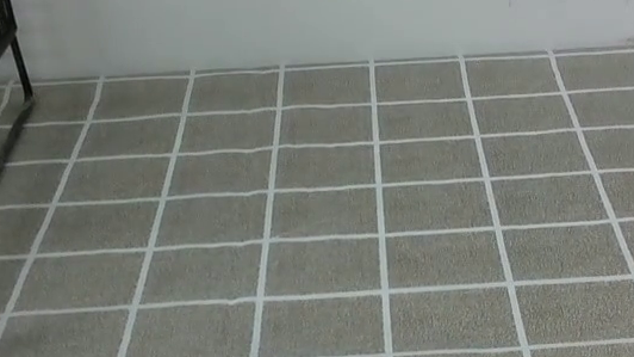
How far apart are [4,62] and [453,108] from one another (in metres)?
0.24

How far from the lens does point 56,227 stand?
46.6cm

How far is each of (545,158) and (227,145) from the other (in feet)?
0.49

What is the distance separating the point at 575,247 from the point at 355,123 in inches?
5.67

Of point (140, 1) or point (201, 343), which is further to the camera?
point (140, 1)

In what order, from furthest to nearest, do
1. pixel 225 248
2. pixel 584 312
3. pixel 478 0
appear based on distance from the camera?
1. pixel 478 0
2. pixel 225 248
3. pixel 584 312

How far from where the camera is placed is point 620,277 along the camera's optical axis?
15.49 inches

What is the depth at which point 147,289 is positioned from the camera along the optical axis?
0.42 meters

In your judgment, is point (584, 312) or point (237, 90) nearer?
point (584, 312)

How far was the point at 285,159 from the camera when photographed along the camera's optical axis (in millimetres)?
495

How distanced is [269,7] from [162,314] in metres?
0.21

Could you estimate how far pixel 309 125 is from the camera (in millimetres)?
521

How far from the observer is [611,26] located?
1.855ft

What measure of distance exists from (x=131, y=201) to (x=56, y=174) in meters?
0.05

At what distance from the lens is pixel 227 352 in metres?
0.38

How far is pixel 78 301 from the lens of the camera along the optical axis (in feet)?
1.37

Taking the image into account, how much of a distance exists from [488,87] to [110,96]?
195 mm

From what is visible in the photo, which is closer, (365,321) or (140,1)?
(365,321)

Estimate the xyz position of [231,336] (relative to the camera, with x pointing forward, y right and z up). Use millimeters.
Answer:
(388, -31, -57)

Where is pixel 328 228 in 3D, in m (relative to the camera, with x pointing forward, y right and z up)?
(0.441, 0.005, -0.021)

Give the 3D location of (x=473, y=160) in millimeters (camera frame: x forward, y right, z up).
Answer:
(478, 70, 8)

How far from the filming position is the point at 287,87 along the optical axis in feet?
1.84

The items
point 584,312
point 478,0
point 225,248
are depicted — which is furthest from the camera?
point 478,0
